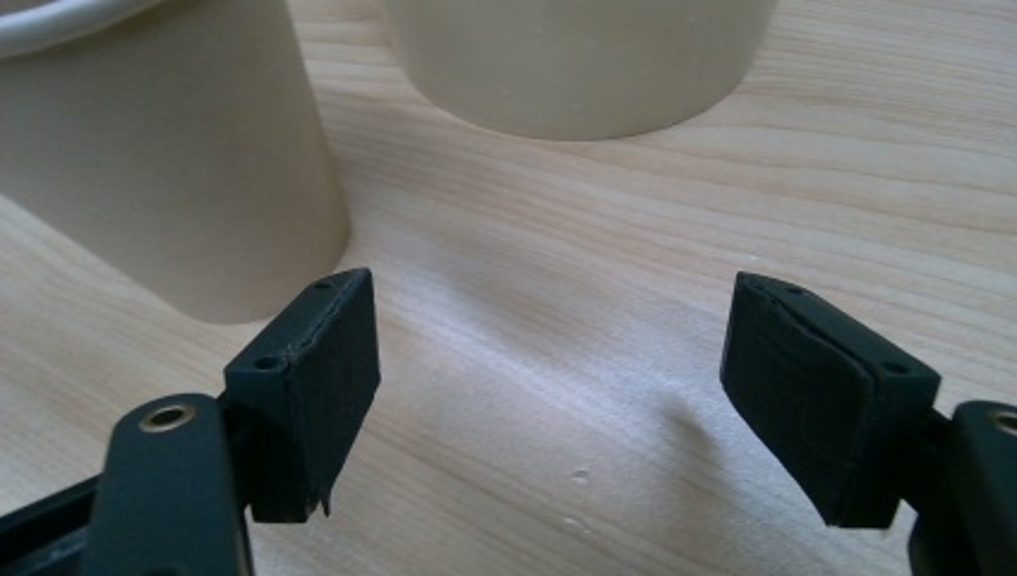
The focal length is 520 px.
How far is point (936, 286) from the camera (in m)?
0.128
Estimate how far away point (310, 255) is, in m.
0.129
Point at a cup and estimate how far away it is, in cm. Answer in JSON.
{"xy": [545, 68], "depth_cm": 14.2}
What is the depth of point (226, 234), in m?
0.106
